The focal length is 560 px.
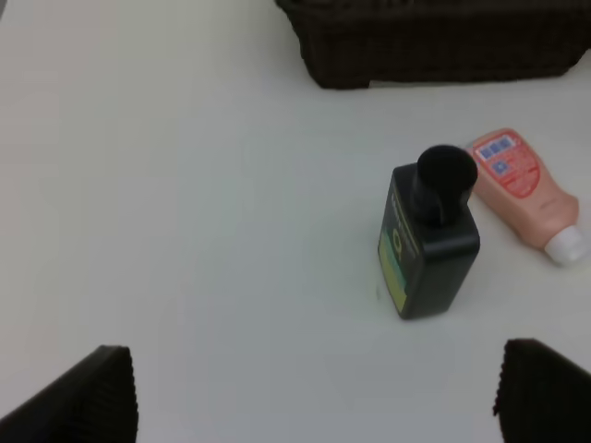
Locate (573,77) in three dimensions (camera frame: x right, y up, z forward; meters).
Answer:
(0.247, 0.133, 0.510)

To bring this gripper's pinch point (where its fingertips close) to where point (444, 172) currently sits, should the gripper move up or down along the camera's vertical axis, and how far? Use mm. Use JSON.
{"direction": "up", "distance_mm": 58}

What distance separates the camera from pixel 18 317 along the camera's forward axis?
1.313 ft

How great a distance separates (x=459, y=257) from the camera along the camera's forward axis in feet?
1.03

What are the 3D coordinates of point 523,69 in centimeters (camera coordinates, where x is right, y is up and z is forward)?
(19.3, 13.4, 49.0)

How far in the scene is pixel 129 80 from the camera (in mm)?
514

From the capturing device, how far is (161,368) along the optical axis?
1.249ft

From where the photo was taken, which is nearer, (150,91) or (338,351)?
(338,351)

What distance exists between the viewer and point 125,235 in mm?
432

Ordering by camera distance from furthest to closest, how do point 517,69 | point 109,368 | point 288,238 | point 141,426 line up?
point 517,69
point 288,238
point 141,426
point 109,368

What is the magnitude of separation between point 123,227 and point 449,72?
30.3 centimetres

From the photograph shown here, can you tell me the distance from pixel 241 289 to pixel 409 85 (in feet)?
0.80

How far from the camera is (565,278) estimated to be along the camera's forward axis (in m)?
0.41

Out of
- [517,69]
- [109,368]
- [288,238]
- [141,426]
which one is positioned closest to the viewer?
[109,368]

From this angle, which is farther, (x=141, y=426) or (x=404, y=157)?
(x=404, y=157)

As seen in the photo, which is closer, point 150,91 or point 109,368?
point 109,368

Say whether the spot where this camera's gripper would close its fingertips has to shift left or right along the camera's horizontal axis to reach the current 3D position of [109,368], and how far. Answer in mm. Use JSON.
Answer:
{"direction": "left", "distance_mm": 40}

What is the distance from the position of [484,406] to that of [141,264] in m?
0.26

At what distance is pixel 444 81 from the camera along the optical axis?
1.655 feet

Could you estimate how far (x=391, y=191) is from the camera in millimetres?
355

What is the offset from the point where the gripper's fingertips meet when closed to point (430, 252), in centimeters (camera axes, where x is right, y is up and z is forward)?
(7.0, 1.4, 18.9)

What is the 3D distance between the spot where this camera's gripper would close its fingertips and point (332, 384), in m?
0.26

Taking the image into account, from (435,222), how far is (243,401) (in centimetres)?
17.2

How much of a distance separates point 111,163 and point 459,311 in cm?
30.0

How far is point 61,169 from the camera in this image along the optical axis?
0.47m

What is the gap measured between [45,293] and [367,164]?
266 millimetres

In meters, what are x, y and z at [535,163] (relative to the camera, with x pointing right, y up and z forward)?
(0.176, 0.045, 0.423)
